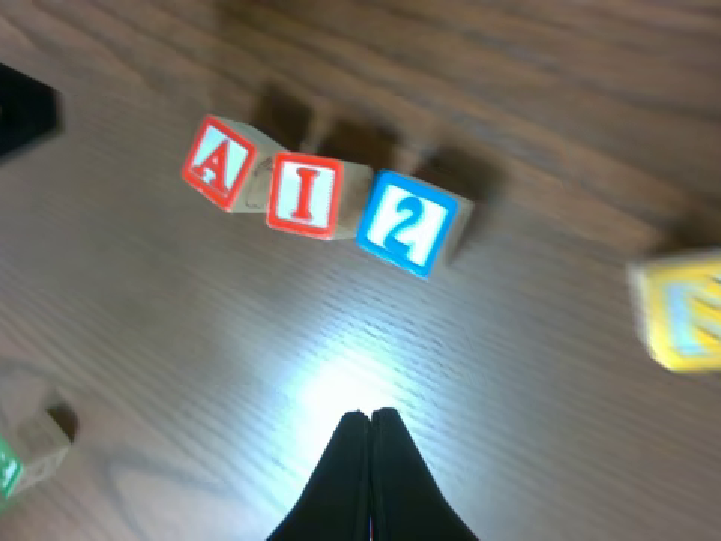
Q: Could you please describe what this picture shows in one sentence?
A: Three toy blocks showing A, I and 2 sit in a row on a brown wood-grain surface, with a yellow block and a green-faced block partly in view at the sides and dark gripper parts at the edges.
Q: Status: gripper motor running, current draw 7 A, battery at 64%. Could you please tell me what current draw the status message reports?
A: The reported current draw is 7 A.
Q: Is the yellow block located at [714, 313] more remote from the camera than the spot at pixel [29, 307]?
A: no
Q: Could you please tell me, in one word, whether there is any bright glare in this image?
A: Yes
